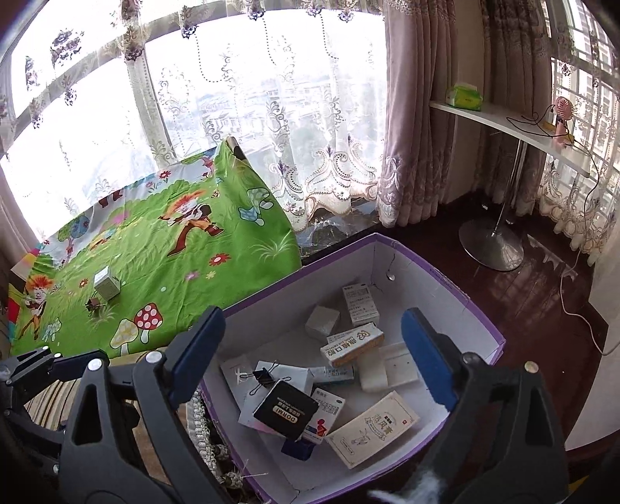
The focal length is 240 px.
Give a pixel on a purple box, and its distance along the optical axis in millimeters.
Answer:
[434, 292], 288 millimeters

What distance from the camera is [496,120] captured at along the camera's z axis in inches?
22.32

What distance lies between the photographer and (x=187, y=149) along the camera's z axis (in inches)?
27.44

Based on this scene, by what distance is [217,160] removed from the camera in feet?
1.952

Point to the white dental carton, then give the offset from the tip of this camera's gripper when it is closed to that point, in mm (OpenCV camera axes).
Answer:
[355, 344], offset (55, 102, 166)

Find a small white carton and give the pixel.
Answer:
[107, 285]

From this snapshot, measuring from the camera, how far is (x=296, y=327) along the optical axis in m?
0.360

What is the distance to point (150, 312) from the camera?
290 millimetres

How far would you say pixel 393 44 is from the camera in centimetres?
62.4

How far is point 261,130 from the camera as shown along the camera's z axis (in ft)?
2.554

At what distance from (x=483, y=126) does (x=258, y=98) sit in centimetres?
125.9

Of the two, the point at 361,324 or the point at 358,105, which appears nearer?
the point at 361,324

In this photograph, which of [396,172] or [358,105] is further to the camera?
[396,172]

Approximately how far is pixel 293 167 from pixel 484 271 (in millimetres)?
1041

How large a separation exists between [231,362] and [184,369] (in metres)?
0.269

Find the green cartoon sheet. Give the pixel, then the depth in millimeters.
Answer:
[174,271], 350 millimeters

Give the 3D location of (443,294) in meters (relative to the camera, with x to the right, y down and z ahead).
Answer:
(0.169, 0.070, 0.272)

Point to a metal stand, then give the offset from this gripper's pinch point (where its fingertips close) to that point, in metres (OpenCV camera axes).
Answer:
[500, 248], offset (1.020, 0.007, 0.886)

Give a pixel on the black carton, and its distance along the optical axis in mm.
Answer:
(286, 410), 190 mm

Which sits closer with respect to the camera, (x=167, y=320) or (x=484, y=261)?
(x=167, y=320)

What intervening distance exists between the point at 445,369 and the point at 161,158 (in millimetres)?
883

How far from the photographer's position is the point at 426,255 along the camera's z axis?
1.106 meters

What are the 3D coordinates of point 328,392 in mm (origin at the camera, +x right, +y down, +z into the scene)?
(18, 188, 251)
